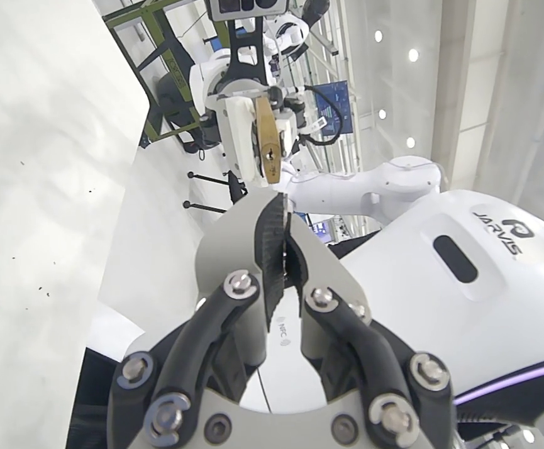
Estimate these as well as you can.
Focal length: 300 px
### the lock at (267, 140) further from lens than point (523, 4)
No

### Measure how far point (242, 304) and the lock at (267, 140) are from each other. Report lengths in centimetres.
11.4 centimetres

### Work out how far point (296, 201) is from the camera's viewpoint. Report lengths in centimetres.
63.1 centimetres

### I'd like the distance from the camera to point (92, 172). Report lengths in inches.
15.9 inches

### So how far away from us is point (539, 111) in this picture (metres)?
2.661 metres

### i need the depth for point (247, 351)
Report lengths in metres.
0.093 metres

